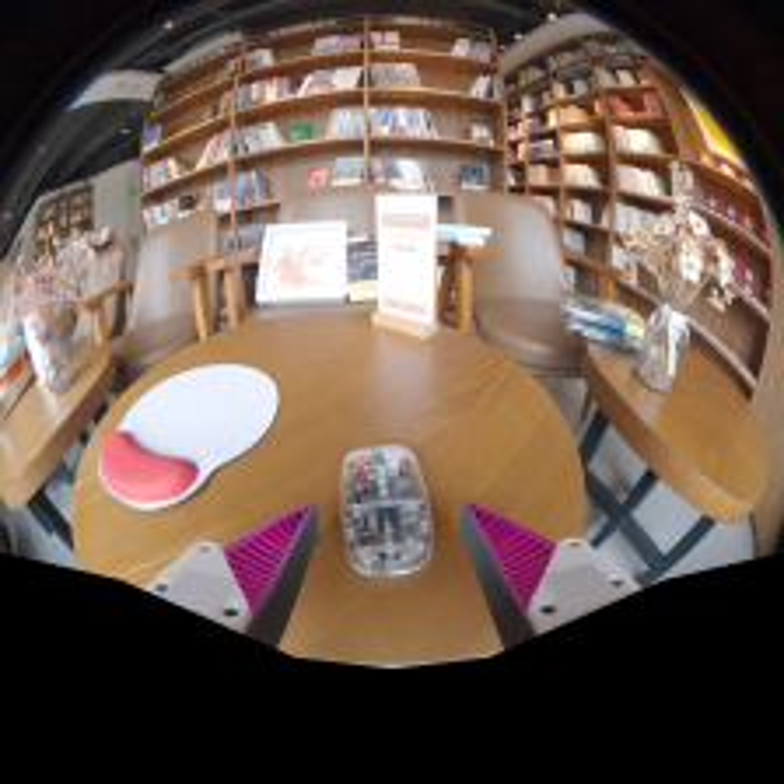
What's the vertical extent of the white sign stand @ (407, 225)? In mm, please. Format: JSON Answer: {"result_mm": 204}
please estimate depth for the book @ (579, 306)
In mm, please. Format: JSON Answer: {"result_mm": 515}
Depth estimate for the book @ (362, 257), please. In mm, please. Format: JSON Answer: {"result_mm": 936}
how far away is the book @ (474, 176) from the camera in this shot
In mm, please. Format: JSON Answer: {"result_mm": 1636}
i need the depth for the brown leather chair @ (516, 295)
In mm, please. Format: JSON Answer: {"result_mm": 1050}
